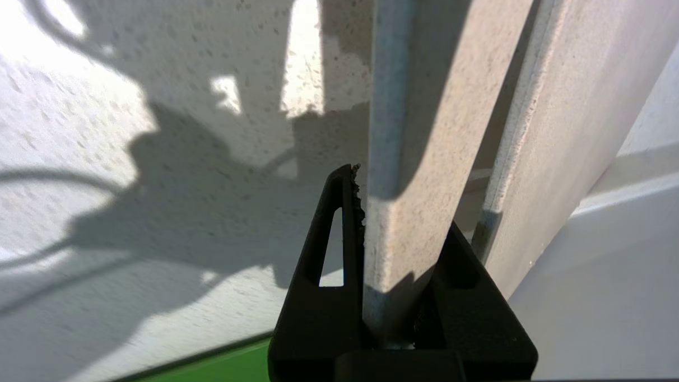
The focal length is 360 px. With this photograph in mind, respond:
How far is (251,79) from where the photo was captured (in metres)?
0.19

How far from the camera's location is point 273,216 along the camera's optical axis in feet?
0.80

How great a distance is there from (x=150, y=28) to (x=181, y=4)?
17 millimetres

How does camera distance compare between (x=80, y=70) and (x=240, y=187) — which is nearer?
(x=80, y=70)

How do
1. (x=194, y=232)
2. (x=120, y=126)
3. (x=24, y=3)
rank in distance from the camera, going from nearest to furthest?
(x=24, y=3)
(x=120, y=126)
(x=194, y=232)

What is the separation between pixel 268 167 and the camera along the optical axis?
0.726ft

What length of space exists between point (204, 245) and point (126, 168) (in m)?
0.07

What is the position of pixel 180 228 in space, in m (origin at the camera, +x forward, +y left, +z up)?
(0.225, 0.099, -0.023)

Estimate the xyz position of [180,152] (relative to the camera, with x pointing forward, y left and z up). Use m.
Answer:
(0.197, 0.087, 0.021)

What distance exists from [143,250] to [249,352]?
135 millimetres

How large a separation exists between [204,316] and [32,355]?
0.351 ft

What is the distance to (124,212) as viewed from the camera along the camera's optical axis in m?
0.20

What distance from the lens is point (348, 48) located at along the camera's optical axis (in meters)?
0.19

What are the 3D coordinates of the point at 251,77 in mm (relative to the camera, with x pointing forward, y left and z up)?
(186, 45, 58)

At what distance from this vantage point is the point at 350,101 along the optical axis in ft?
0.69

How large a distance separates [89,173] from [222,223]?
0.255ft

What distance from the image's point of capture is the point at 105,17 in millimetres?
153

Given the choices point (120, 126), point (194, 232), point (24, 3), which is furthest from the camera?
point (194, 232)

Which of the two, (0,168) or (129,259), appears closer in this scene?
(0,168)

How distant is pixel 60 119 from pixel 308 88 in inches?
4.69

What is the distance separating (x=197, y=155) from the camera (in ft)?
0.66

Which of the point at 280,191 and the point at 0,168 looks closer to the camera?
the point at 0,168

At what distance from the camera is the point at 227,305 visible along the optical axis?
0.28 m
